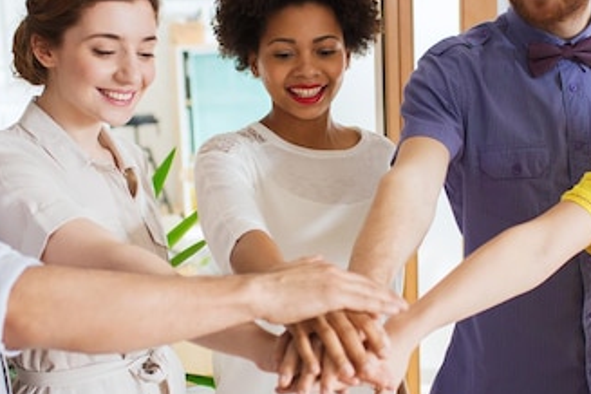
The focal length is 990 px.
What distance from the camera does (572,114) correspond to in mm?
1956

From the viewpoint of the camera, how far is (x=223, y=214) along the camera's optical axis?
1.88 metres

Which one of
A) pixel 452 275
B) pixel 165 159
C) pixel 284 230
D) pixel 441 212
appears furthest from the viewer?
pixel 441 212

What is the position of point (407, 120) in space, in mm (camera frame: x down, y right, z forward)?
(-155, 227, 1990)

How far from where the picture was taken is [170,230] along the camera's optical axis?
108 inches

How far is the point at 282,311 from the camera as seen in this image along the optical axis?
1.43 metres

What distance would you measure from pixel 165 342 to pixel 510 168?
91cm

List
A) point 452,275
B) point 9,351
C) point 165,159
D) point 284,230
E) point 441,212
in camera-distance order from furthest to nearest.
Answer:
1. point 441,212
2. point 165,159
3. point 284,230
4. point 452,275
5. point 9,351

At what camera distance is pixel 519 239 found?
1.70 meters

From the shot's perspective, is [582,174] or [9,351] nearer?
[9,351]

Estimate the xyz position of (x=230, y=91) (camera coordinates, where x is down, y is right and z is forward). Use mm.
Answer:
(-307, -188, 2873)

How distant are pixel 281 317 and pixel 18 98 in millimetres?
1483

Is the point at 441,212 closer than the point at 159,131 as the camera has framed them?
No

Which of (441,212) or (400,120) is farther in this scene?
(441,212)

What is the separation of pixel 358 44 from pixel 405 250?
624mm

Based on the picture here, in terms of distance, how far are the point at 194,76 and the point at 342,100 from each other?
435 millimetres

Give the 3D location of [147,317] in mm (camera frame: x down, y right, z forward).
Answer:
(157, -194, 1303)

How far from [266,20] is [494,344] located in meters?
0.83

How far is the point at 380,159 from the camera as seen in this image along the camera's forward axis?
2.13 m

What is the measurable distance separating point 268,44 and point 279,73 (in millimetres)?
77

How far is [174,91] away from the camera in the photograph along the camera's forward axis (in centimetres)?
284

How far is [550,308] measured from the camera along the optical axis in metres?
1.95

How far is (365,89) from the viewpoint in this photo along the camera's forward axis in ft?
9.44
